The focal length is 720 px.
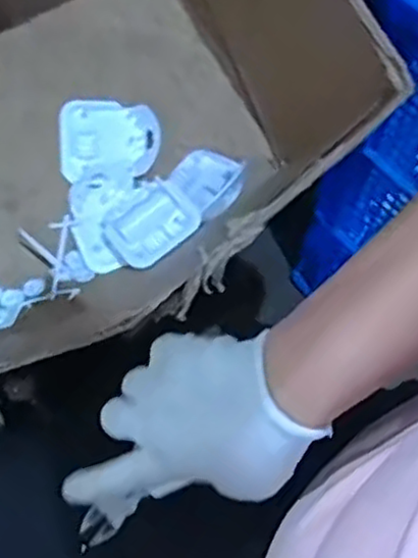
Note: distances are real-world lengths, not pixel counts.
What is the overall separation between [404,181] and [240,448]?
49.5 centimetres

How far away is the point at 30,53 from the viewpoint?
2.590 ft

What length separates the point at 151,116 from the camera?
807 millimetres

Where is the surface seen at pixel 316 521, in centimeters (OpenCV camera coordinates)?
(6.3, 14.1, 41.0)

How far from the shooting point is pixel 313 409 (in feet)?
1.239

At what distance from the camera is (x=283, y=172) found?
839 millimetres

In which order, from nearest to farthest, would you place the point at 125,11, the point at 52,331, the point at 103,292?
the point at 52,331
the point at 103,292
the point at 125,11

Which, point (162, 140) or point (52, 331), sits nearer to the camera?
point (52, 331)

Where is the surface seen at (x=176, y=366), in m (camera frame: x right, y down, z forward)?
(-0.019, 0.052, 0.419)

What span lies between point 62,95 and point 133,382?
465 mm

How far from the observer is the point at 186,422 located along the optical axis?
0.411 meters

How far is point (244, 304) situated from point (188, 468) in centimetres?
62.1

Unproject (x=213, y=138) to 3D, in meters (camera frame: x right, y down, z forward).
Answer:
(0.003, -0.154, 0.842)

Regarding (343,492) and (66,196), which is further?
(66,196)

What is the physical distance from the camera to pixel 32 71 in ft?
2.598

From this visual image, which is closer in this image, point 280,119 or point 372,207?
point 280,119

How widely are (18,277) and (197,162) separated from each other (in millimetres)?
233

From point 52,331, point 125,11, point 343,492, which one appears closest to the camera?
point 343,492

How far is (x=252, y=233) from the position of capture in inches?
22.83

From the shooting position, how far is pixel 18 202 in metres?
0.775

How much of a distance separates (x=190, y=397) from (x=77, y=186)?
0.439 m

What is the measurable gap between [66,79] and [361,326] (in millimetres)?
553

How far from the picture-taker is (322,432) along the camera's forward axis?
0.383 metres
